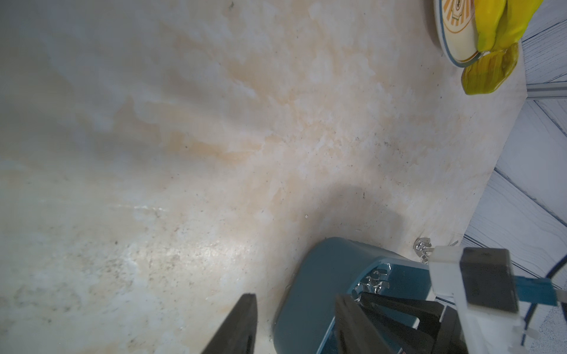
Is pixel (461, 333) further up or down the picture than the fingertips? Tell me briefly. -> Pixel (461, 333) is further down in the picture.
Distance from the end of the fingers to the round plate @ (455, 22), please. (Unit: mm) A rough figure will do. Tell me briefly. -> The gap is 332 mm.
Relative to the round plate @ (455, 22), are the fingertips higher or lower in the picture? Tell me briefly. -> In the picture, the fingertips appear lower than the round plate @ (455, 22).
